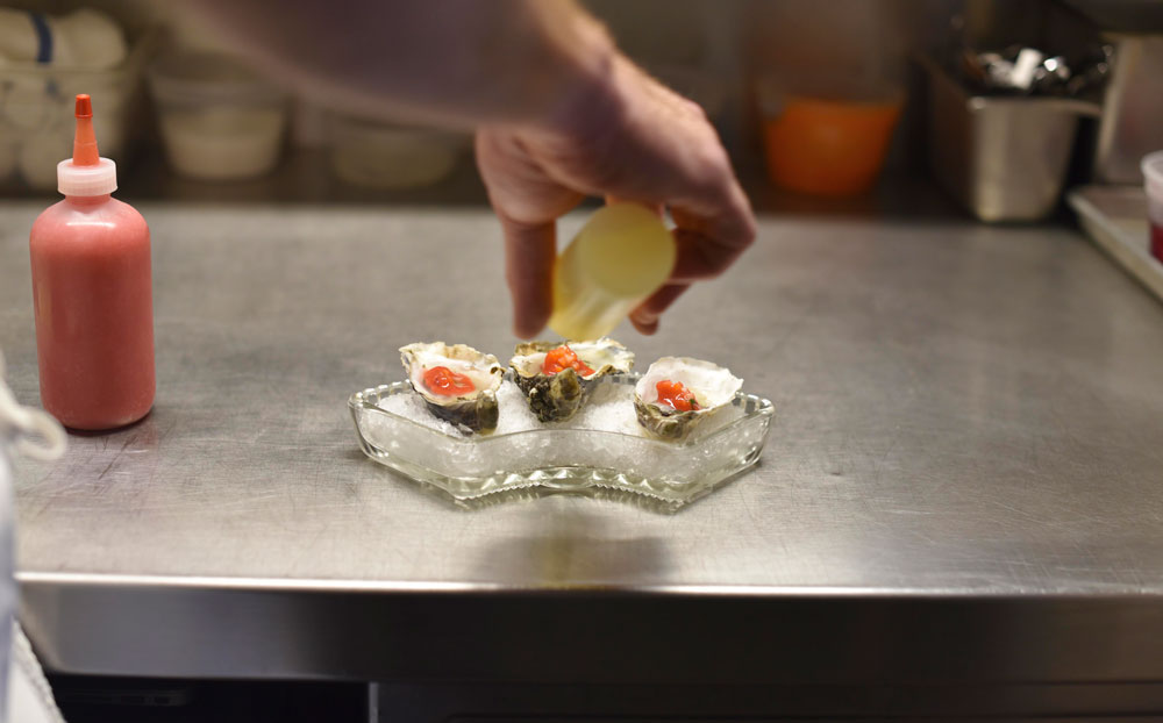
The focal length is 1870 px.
Distance from camera: which is greater, the glass serving dish or the metal container at pixel x=999, y=147?
the metal container
Need the closer of the orange plastic container at pixel x=828, y=144 and the pink squeeze bottle at pixel x=92, y=295 to the camera.
the pink squeeze bottle
Is the oyster shell at pixel x=566, y=380 less than 40cm away from where the picture was taken? True or false?
false
Give the 3D distance separating the glass serving dish at pixel x=564, y=451 and the oyster shell at pixel x=566, y=380.
3.9cm
How far does the spot at pixel x=512, y=544 lie from the point of view of this shot?
97.8cm
